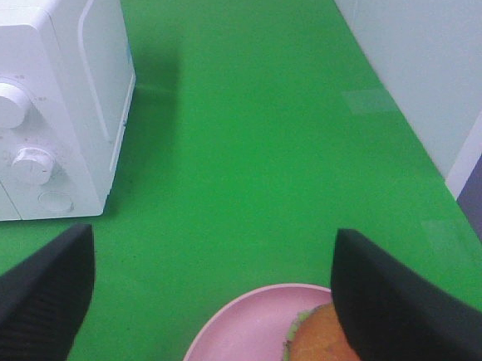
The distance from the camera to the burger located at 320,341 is 28.5 centimetres.
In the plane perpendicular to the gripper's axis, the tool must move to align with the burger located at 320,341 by 7.3 centimetres to the right and 15.3 centimetres down.
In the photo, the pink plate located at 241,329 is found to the right of the gripper.
